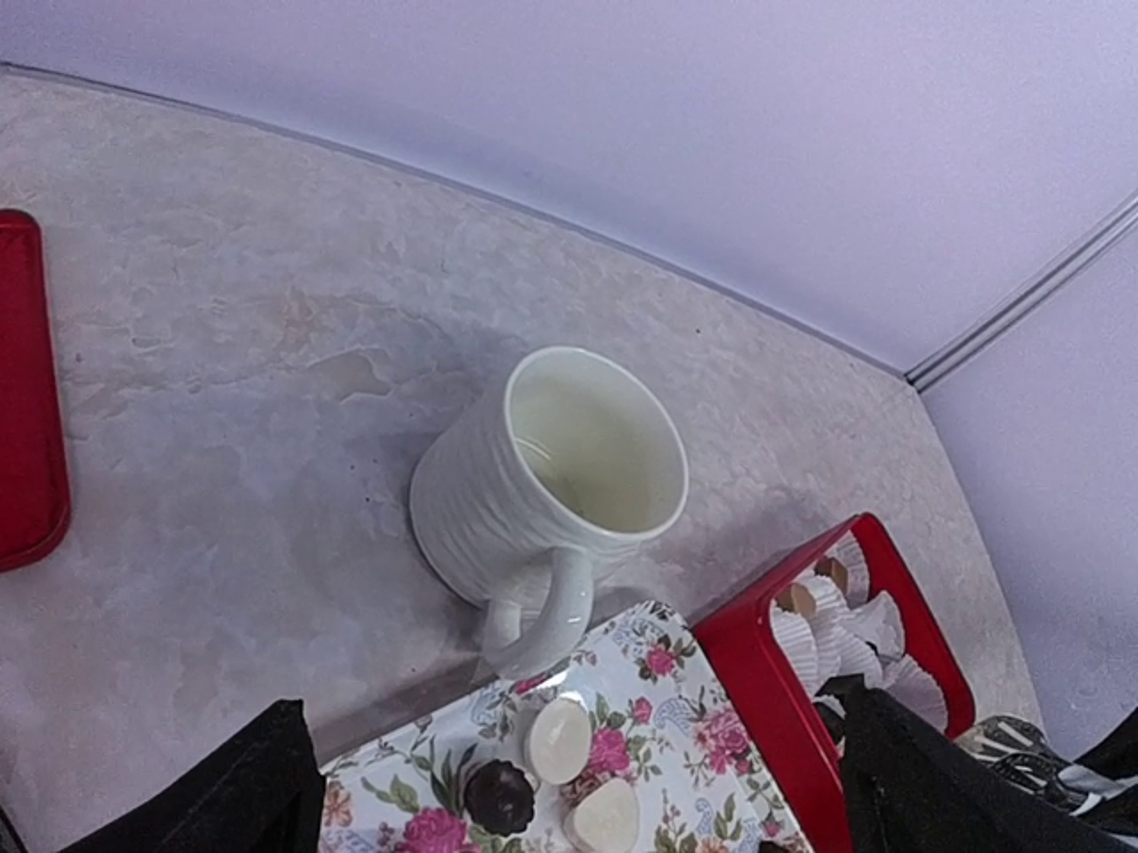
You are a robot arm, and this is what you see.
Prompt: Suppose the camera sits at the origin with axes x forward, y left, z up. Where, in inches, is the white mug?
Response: (11.6, -0.4, -1.0)

